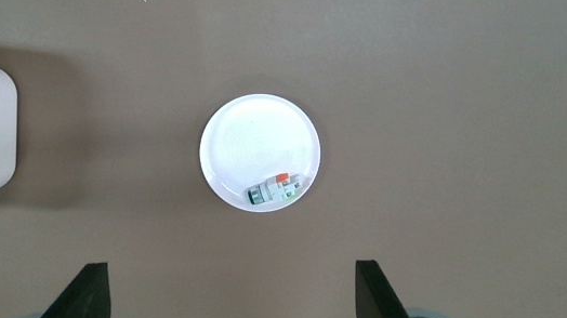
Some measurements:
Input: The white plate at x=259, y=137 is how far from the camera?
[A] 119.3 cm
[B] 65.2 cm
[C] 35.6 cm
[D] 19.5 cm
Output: B
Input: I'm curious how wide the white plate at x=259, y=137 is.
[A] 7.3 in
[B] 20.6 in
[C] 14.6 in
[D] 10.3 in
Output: A
